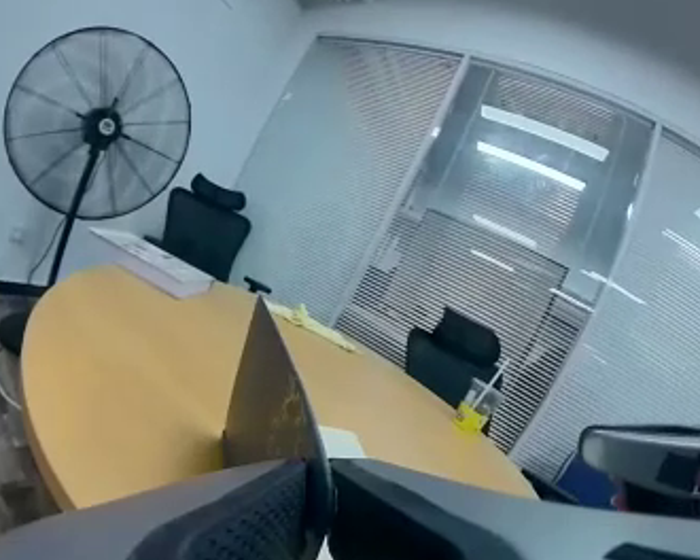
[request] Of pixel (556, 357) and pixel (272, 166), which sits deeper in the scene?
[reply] pixel (272, 166)
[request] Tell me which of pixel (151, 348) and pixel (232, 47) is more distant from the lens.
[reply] pixel (232, 47)
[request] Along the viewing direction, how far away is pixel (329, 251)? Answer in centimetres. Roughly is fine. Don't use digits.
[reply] one hundred seventy-three centimetres
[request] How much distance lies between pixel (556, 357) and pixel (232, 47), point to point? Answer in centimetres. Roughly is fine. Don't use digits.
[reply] two hundred fifty-two centimetres
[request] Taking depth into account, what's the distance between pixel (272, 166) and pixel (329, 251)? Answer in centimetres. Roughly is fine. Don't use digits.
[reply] seventy-three centimetres
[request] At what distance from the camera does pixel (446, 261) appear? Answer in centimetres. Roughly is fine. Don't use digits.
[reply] one hundred fifty-six centimetres
